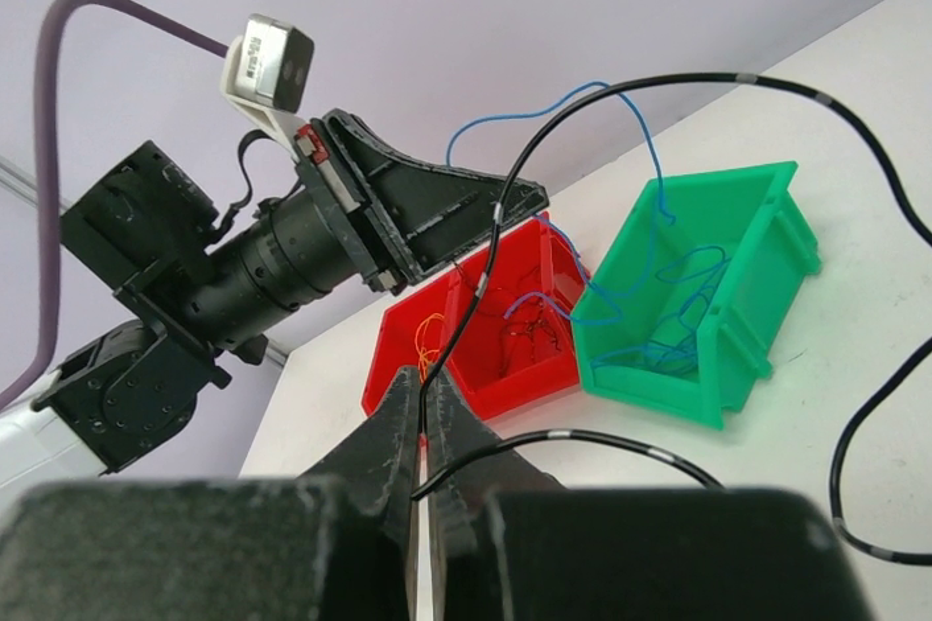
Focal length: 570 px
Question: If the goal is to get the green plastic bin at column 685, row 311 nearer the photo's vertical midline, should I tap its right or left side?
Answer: right

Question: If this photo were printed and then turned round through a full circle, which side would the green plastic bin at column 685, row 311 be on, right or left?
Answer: right

